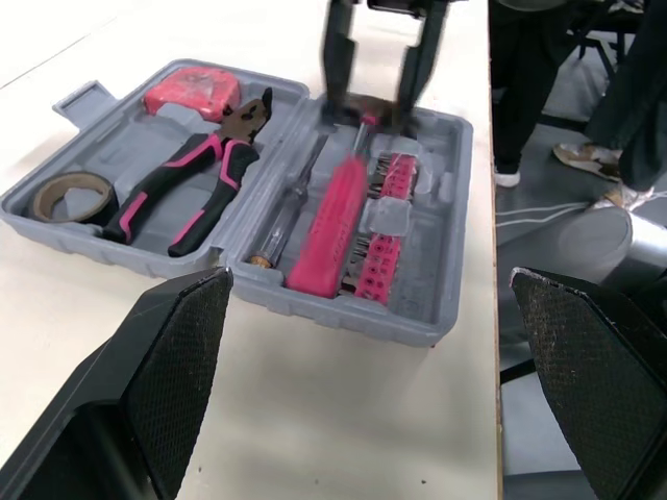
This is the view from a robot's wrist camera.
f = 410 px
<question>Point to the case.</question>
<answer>(442, 224)</answer>
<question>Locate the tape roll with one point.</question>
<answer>(68, 195)</answer>
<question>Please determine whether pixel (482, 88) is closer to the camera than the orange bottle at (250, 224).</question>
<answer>I can't find the orange bottle in this picture.</answer>
